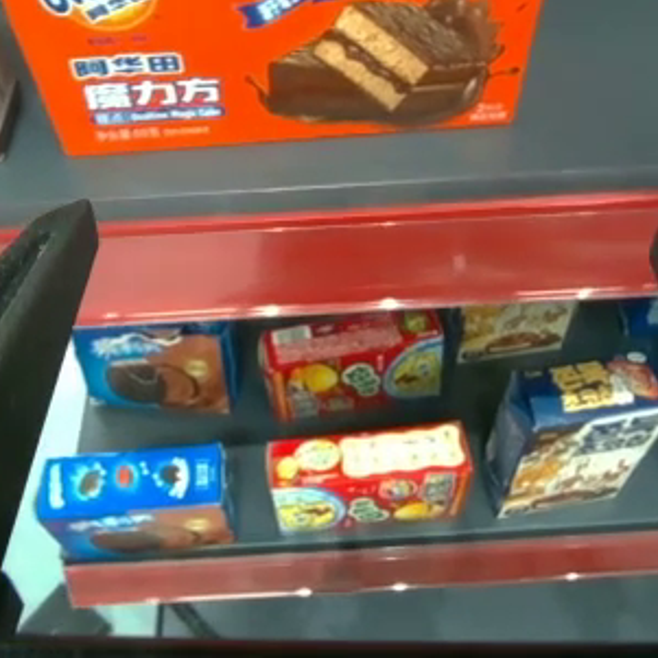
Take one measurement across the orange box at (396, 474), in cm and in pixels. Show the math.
Actual size ~ 14.0 cm
Edges: (272, 488), (470, 467)
Size in the image = sqrt((470 - 272)**2 + (488 - 467)**2) = 199 px
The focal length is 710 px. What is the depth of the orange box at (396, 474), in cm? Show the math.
Distance from the camera = focal length * actual size / size in the image = 710 * 14.0 / 199 = 49.9 cm
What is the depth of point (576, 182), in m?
0.24
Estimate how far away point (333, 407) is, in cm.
60.8
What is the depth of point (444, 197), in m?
0.24
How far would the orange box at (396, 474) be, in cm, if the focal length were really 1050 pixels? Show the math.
Distance from the camera = focal length * actual size / size in the image = 1050 * 14.0 / 199 = 73.9 cm
